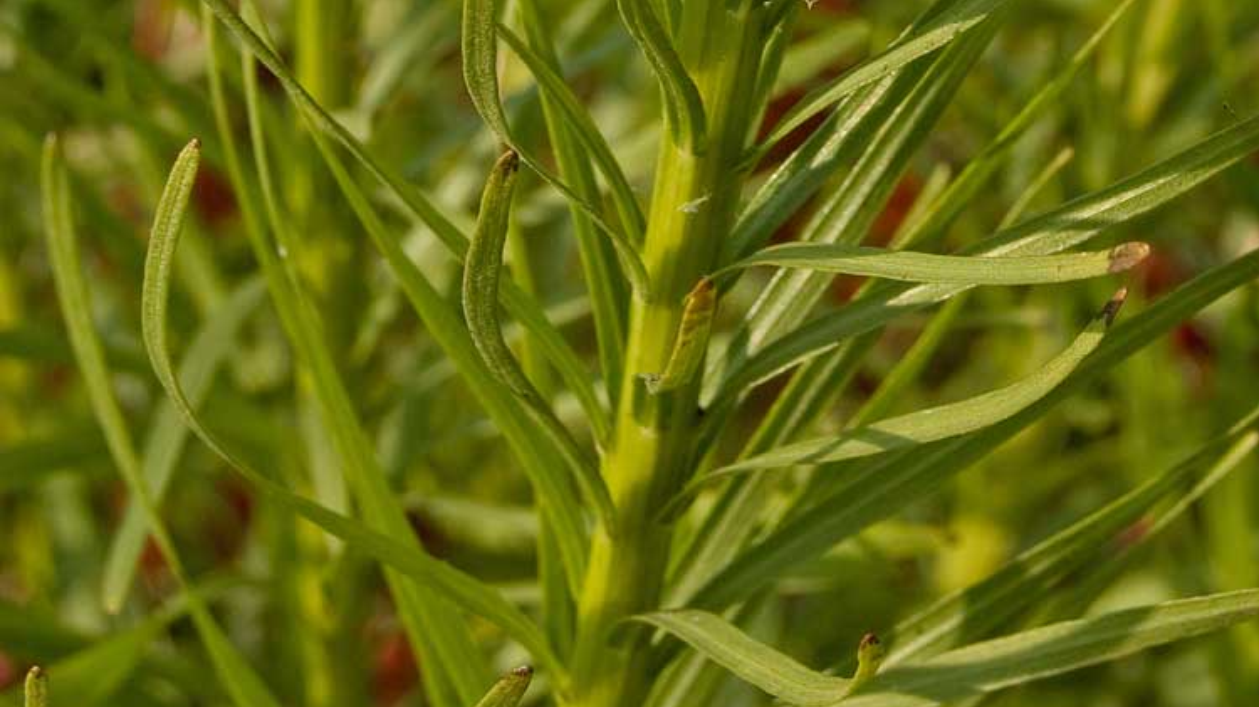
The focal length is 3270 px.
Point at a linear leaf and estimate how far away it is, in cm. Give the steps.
Position in the image: (937, 418)
Edge pixels: (712, 474), (1118, 309)
Span in the image = sqrt((1118 - 712)^2 + (474 - 309)^2) = 438 px
Actual span ≈ 4.3 cm
Depth = focal length * actual span / span in the image = 3270 * 4.3 / 438 = 32.1 cm
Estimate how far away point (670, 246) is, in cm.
33.2
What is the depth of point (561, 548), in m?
0.36
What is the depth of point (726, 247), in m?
0.33
